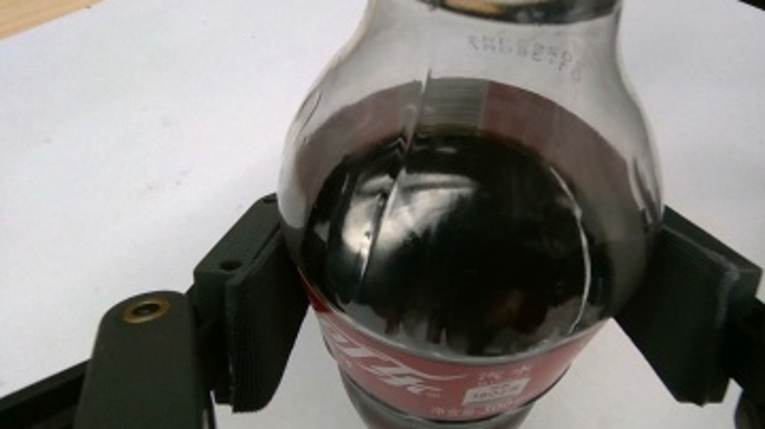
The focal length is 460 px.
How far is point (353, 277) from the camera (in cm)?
6.9
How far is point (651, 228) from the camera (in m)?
0.08
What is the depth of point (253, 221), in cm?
9.0
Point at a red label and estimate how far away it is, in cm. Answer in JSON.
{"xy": [440, 389], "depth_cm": 7.8}
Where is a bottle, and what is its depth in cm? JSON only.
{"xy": [472, 202], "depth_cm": 6.5}
